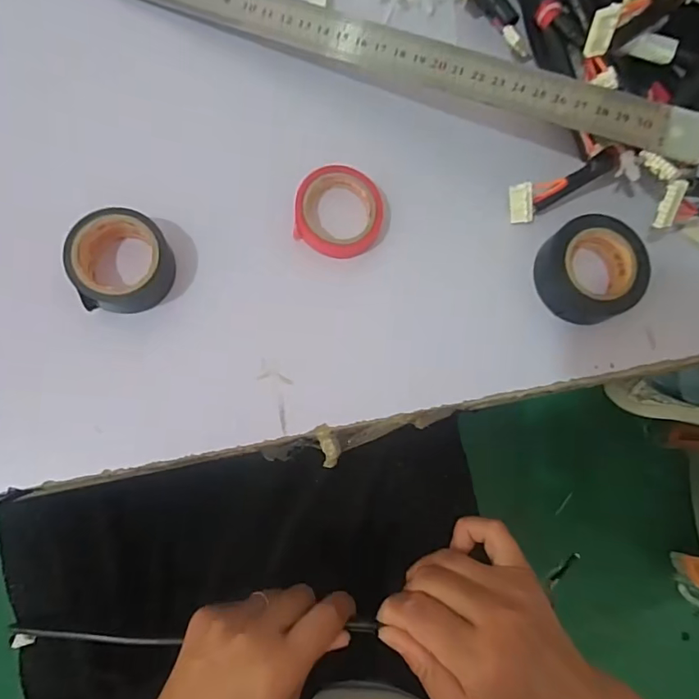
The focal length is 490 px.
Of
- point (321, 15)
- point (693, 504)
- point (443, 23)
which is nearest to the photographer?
point (321, 15)

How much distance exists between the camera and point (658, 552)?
104.1 cm

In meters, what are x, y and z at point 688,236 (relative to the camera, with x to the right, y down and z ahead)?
(0.182, -0.059, 0.274)

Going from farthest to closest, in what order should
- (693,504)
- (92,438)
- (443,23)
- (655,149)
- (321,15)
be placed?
(693,504) > (92,438) > (443,23) > (321,15) > (655,149)

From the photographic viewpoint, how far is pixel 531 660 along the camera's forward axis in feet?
0.744

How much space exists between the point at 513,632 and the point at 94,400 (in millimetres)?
321

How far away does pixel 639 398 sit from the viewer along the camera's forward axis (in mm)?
1006

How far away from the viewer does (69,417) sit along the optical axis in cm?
35.6

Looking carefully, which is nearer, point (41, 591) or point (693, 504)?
point (41, 591)

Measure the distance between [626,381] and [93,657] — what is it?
1020mm

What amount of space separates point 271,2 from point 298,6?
0.045ft

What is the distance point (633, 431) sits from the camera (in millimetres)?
1067

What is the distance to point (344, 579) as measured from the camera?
396mm

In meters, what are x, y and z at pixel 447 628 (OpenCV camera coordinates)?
(0.048, 0.137, 0.232)

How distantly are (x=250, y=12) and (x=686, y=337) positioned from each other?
28.1 centimetres

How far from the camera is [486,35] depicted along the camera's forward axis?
0.294m

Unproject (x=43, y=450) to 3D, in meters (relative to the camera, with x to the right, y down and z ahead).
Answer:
(-0.217, 0.073, 0.342)

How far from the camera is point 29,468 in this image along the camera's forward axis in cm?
33.4

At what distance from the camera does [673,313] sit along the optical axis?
271 mm

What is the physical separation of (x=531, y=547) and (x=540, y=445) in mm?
216

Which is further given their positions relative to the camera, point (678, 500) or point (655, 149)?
point (678, 500)

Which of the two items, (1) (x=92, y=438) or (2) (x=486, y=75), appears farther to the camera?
(1) (x=92, y=438)

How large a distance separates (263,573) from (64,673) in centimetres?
17.2
